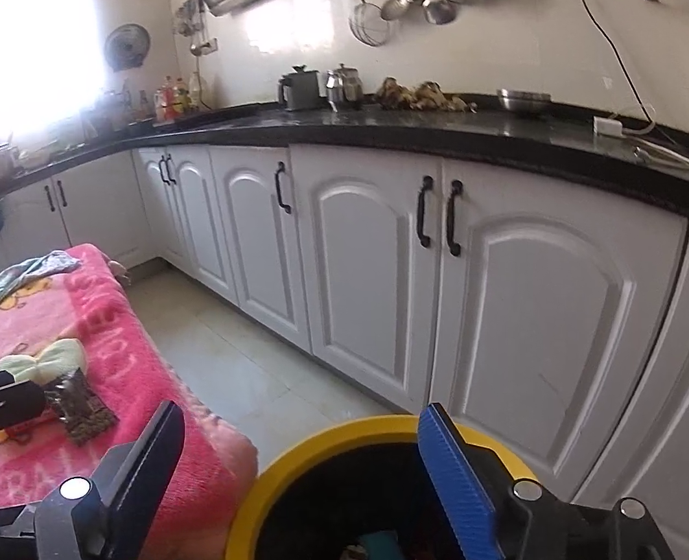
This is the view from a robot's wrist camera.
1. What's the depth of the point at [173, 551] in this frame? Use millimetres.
230 millimetres
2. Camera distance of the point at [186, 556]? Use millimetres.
235 millimetres
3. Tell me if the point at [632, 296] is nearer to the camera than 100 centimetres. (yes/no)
yes
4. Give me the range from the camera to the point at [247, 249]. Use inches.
46.7 inches
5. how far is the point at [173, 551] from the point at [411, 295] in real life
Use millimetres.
621 millimetres
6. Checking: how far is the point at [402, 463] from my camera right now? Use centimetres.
37.6 centimetres
